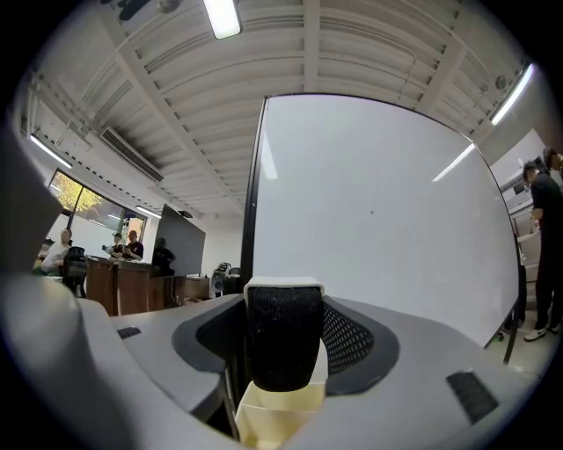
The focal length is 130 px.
The depth of the spot at pixel (180, 262) minus the depth of the spot at pixel (274, 125) comes out to 1.06 m.
The estimated depth of the spot at pixel (304, 117) from the camera is 0.30 m.
The front-to-back separation from the spot at pixel (179, 235) back to the spot at pixel (231, 239) is 2.37 m.
For the spot at pixel (199, 283) versus the spot at pixel (362, 136), closer to the camera is the spot at pixel (362, 136).
